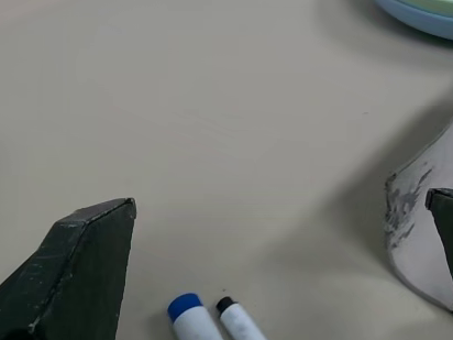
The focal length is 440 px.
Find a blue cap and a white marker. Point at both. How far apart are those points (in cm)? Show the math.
Blue cap: at (184, 302), depth ≈ 14.7 cm
White marker: at (242, 328), depth ≈ 14.1 cm
Difference across the image ≈ 2.1 cm
Depth difference = 14.7 - 14.1 = 0.6 cm
Straight-line distance = √(difference across the image² + depth difference²) = √(2.1² + 0.6²) = 2.2 cm
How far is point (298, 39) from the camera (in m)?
0.299
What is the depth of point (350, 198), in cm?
19.1
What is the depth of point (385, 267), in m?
0.164
